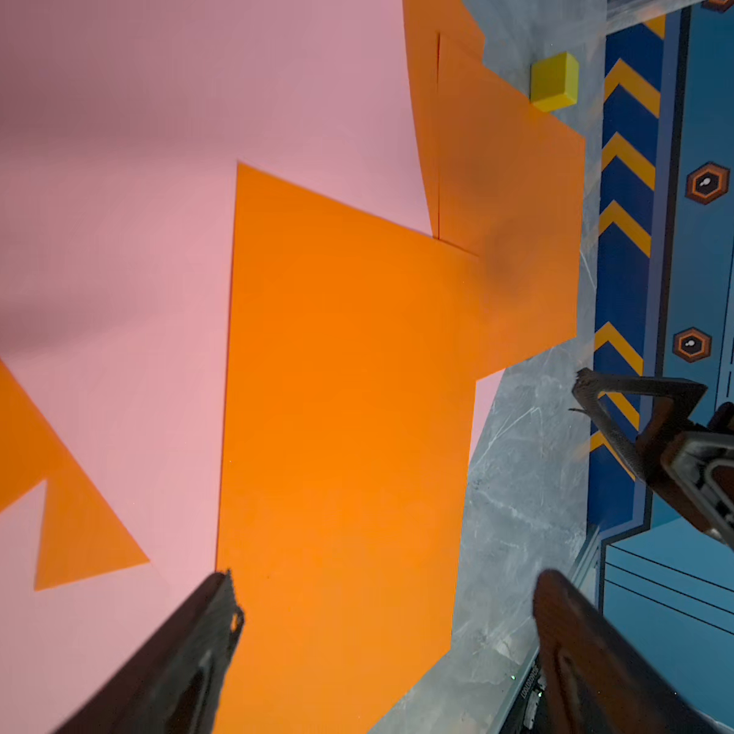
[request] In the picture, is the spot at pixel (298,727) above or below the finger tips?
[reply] below
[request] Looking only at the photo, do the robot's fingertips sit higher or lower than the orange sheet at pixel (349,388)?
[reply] lower
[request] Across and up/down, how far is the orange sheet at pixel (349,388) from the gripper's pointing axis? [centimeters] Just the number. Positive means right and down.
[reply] (-2.1, +2.4)
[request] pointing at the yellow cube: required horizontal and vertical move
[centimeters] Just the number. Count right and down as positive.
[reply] (+13.5, -13.3)
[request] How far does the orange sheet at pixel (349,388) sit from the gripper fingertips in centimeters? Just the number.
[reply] 13.2
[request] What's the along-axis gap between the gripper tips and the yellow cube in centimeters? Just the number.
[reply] 33.4
